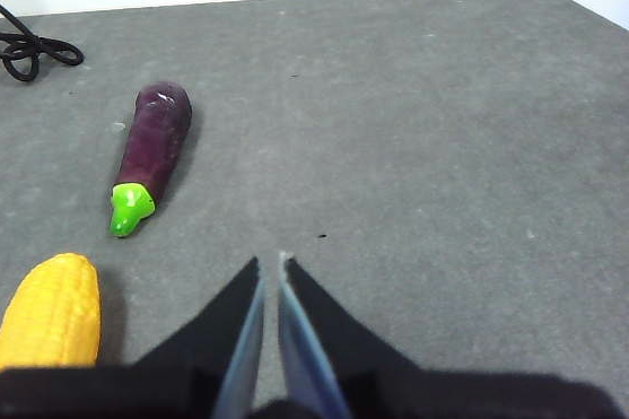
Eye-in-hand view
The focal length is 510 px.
### Would you mind estimating how wide the eggplant is (millimeters)?
36

### The eggplant and the corn: which one is nearer to the camera?
corn

